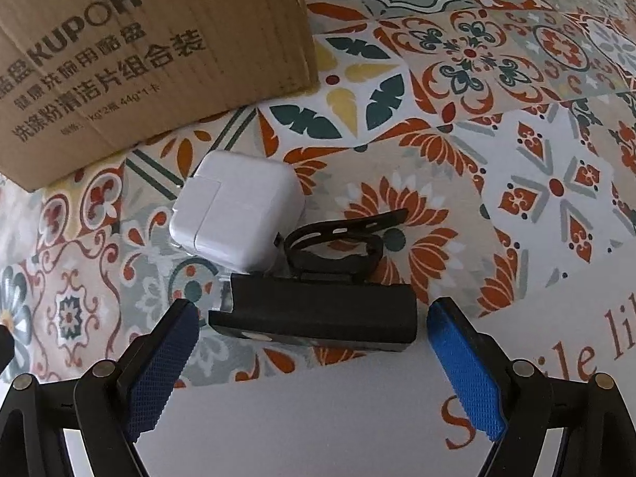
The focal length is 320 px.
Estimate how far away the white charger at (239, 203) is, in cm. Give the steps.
Physical size ≈ 4.3 cm
Opposite edges: (216, 263), (258, 157)
Size in the image = sqrt((258 - 216)^2 + (263 - 157)^2) = 114 px
Distance = focal length * physical size / size in the image = 320 * 4.3 / 114 = 12.1 cm
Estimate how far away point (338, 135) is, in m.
0.157
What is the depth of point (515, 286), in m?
0.114
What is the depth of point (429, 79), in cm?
16.3
